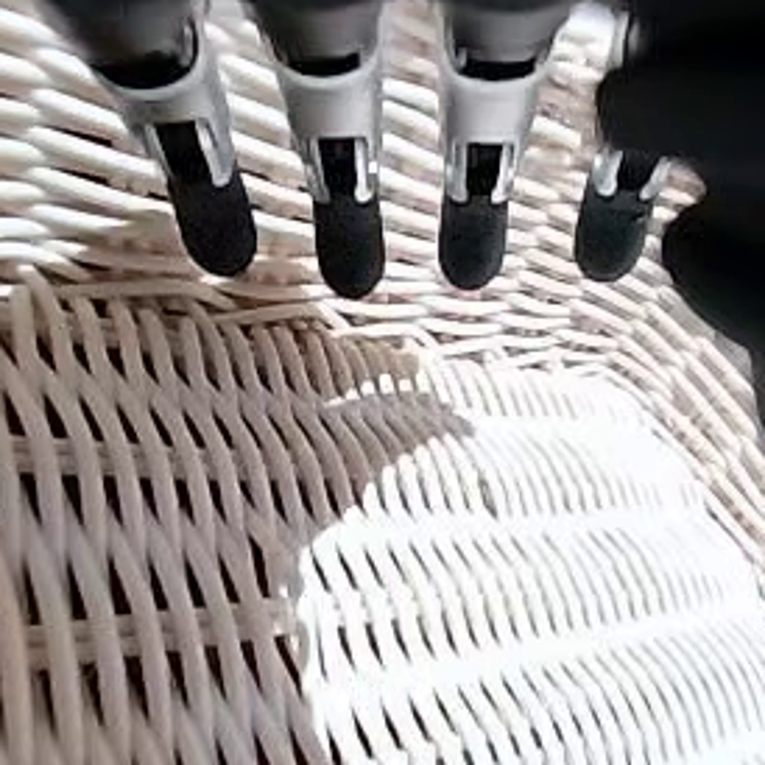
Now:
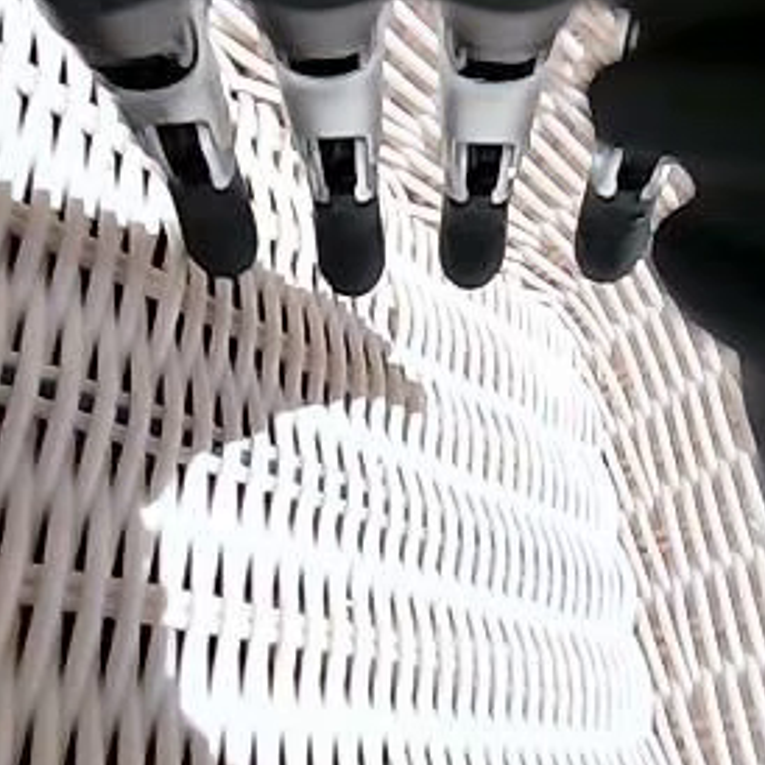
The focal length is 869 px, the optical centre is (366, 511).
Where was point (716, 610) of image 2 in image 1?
out of view
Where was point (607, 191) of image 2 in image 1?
on the gripper
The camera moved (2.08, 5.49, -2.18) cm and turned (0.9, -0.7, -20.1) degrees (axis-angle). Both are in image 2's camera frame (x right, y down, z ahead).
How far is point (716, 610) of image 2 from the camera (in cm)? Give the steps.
In image 1: out of view, so can't triangulate
Depth by eye ~ 23.8 cm
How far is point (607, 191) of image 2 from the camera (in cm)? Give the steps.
In image 1: it moves with the camera, so can't triangulate
Depth by eye ~ 14.0 cm
